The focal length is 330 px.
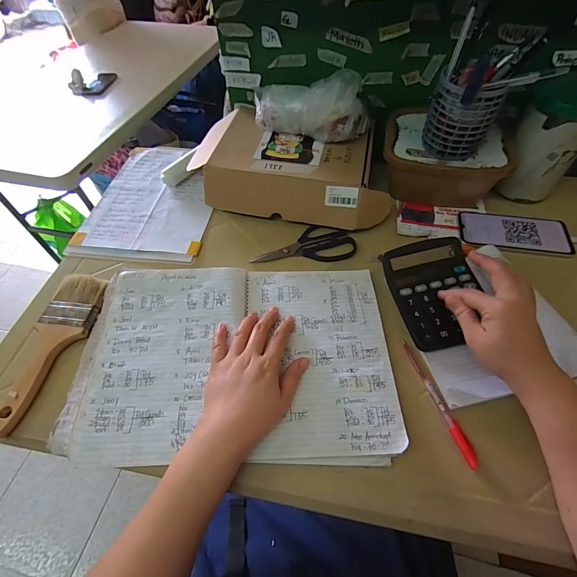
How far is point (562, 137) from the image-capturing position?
47.0 centimetres

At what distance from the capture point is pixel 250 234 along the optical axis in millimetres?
549

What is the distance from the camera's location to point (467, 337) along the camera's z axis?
0.38m

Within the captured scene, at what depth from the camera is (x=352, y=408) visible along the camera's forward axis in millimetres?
376

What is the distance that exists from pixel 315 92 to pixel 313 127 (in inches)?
2.19

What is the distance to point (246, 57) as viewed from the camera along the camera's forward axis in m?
0.58

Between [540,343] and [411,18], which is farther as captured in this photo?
[411,18]

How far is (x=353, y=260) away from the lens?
51.1 cm

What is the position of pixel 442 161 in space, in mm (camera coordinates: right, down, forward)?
(237, -195, 506)

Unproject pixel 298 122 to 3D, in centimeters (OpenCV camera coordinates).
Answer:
(1.6, -27.9, 55.6)

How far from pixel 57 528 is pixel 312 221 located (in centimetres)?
106.3

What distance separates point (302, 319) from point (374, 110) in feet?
1.39

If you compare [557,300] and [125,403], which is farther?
[557,300]

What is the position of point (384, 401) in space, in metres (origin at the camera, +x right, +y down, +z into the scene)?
(0.111, 0.129, 0.379)

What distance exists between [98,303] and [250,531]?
0.40 meters

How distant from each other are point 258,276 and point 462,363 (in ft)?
0.94

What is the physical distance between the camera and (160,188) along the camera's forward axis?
62.6 cm

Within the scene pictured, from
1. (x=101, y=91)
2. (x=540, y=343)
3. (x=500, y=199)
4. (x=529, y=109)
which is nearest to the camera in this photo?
(x=540, y=343)

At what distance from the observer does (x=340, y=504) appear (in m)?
0.34

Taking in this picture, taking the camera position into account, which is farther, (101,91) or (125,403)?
(101,91)

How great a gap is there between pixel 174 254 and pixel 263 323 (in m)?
0.22

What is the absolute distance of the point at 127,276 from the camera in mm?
471

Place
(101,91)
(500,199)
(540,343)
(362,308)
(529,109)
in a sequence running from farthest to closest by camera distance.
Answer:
(101,91), (500,199), (529,109), (362,308), (540,343)
